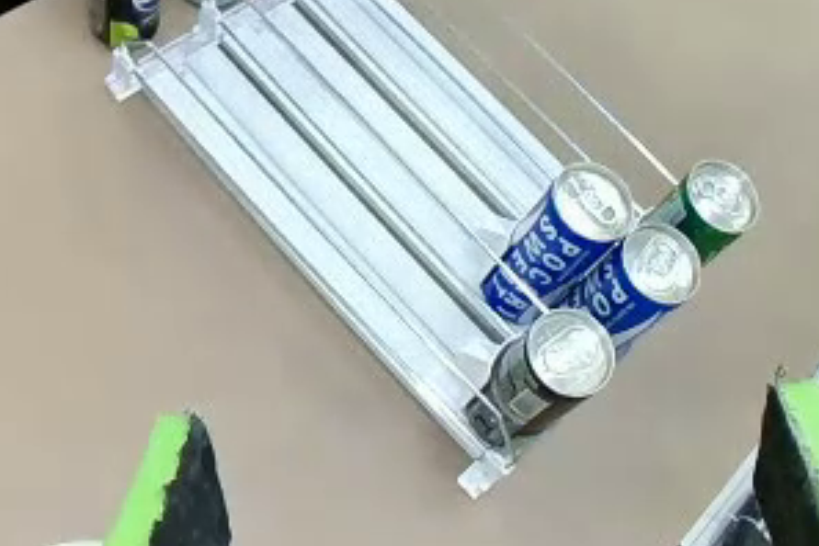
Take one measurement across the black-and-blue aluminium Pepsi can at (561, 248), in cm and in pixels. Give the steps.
Real size ≈ 4.8 cm
Endpoints: (528, 215), (585, 272)
Apparent size = √((585 − 528)² + (272 − 215)²) = 81 px
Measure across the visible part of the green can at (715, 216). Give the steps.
Real size ≈ 5.0 cm
Endpoints: (681, 182), (737, 238)
Apparent size = √((737 − 681)² + (238 − 182)²) = 79 px
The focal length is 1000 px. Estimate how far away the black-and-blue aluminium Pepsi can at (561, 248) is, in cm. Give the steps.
Depth = focal length × real size ÷ apparent size = 1000 × 4.8 ÷ 81 = 59.3 cm
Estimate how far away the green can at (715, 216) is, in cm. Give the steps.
Depth = focal length × real size ÷ apparent size = 1000 × 5.0 ÷ 79 = 63.3 cm
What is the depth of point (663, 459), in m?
0.66
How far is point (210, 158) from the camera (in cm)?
67.4
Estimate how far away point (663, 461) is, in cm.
65.6
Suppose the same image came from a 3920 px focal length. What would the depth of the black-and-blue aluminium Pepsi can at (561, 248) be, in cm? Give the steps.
Depth = focal length × real size ÷ apparent size = 3920 × 4.8 ÷ 81 = 232.3 cm
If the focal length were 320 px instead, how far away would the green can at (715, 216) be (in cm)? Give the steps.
Depth = focal length × real size ÷ apparent size = 320 × 5.0 ÷ 79 = 20.3 cm
